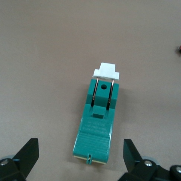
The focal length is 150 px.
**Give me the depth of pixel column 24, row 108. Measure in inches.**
9.2 inches

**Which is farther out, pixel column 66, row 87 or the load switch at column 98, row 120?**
pixel column 66, row 87

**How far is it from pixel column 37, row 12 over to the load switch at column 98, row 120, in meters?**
0.358 meters

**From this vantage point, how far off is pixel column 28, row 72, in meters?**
0.276 meters

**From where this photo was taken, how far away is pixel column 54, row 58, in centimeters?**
29.9 centimeters

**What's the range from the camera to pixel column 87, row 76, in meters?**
0.275 meters

